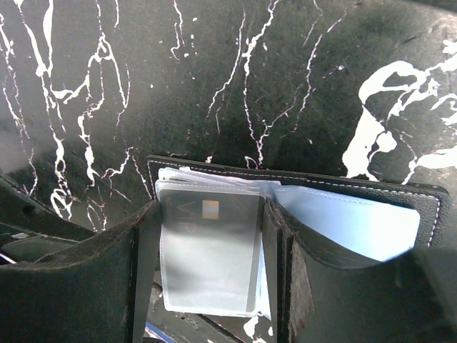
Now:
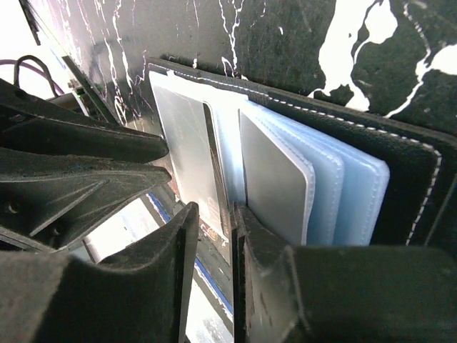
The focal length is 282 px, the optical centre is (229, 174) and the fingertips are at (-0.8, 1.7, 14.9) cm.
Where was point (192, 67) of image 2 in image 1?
[206, 162]
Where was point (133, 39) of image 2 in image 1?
[112, 137]
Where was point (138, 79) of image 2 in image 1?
[111, 172]
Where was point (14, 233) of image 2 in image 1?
out of view
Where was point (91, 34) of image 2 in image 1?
[24, 128]
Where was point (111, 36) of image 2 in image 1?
[70, 133]
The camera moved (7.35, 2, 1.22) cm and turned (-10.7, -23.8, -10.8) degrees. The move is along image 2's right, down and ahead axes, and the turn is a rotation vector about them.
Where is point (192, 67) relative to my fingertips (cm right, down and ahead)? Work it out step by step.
In image 1: (206, 162)
Lens distortion: small
Corrected for the turn = (206, 162) rotated by (10.7, 23.8, 10.8) degrees = (336, 113)
Parallax in x = 336 - 192 = 144 px
Pixels from centre = 336 - 229 = 107 px
Depth = (focal length * move right - pixels from centre * move ahead) / parallax = (282 * 7.35 - 107 * 1.22) / 144 = (2072.7 - 130.54) / 144 = 1942.16 / 144 = 13.5 cm
Right of the camera = (x - centre x) * depth / focal length = (192 - 229) * 13.5 / 282 = -1.8 cm
Down from the camera = (y - centre y) * depth / focal length = (67 - 174) * 13.5 / 282 = -5.1 cm
Offset = (right, down, depth) - fingertips = (-1.8, -5.1, 13.5) - (-0.8, 1.7, 14.9) = (-1.0, -6.8, -1.4) cm
Between the fingers? no
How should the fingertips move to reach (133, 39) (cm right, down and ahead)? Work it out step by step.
In image 1: (112, 137)
Lens distortion: small
Corrected for the turn = (112, 137) rotated by (10.7, 23.8, 10.8) degrees = (246, 76)
Parallax in x = 246 - 133 = 113 px
Pixels from centre = 246 - 229 = 17 px
Depth = (focal length * move right - pixels from centre * move ahead) / parallax = (282 * 7.35 - 17 * 1.22) / 113 = (2072.7 - 20.74) / 113 = 2051.96 / 113 = 18.2 cm
Right of the camera = (x - centre x) * depth / focal length = (133 - 229) * 18.2 / 282 = -6.2 cm
Down from the camera = (y - centre y) * depth / focal length = (39 - 174) * 18.2 / 282 = -8.7 cm
Offset = (right, down, depth) - fingertips = (-6.2, -8.7, 18.2) - (-0.8, 1.7, 14.9) = (-5.4, -10.4, 3.3) cm
Between the fingers? no
